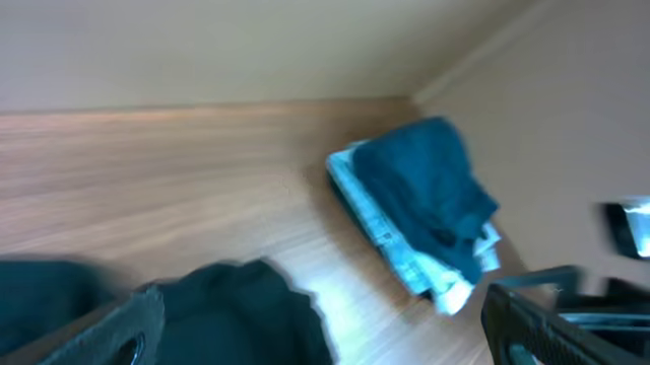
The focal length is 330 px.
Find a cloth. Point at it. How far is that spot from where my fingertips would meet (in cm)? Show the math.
Where the fingertips would meet: at (322, 299), depth ≈ 9.5 cm
Cloth: at (411, 163), depth ≈ 48.1 cm
Forward = object depth - fingertip depth = 48.1 - 9.5 = 38.6 cm
Right of the fingertips ≈ 12.7 cm
Down from the fingertips ≈ -6.2 cm
Distance = √(forward² + right² + down²) = √(38.6² + 12.7² + (-6.2)²) = 41.1 cm
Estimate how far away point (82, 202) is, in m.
0.327
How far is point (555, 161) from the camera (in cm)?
66.9
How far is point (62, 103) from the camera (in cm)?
35.0
